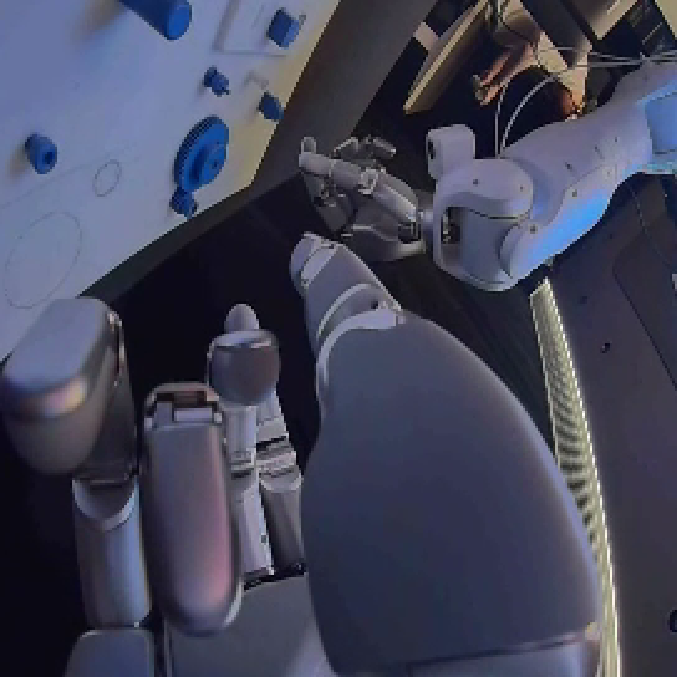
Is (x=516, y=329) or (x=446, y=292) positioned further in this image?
(x=516, y=329)

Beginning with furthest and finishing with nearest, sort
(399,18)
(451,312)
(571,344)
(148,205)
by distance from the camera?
(571,344)
(451,312)
(399,18)
(148,205)

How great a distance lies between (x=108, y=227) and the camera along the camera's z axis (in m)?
0.218

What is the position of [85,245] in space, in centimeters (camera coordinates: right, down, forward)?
(-18.5, -5.9, 20.3)

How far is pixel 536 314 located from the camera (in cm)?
280.2

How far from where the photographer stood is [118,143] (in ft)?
0.575

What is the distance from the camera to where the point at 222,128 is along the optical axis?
26.8cm

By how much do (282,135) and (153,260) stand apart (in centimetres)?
23.4

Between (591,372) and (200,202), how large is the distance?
256.5 centimetres

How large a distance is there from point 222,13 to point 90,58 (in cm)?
10.1

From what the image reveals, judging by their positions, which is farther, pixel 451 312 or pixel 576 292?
pixel 576 292

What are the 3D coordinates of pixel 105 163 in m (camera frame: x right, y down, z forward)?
(-0.149, -0.094, 0.176)

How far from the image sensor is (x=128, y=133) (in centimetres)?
17.9

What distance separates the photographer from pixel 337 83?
18.96 inches

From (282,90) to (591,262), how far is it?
3.175 meters

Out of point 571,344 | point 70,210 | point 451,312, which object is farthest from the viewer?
point 571,344

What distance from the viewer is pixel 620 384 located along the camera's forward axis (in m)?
1.711

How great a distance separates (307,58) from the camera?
33.2cm

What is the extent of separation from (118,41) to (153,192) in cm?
13.4

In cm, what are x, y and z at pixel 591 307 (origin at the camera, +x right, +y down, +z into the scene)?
(203.4, -24.3, 225.8)

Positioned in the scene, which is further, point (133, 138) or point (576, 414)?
point (576, 414)

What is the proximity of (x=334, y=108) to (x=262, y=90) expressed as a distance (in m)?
0.300

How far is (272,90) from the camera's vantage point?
318 mm
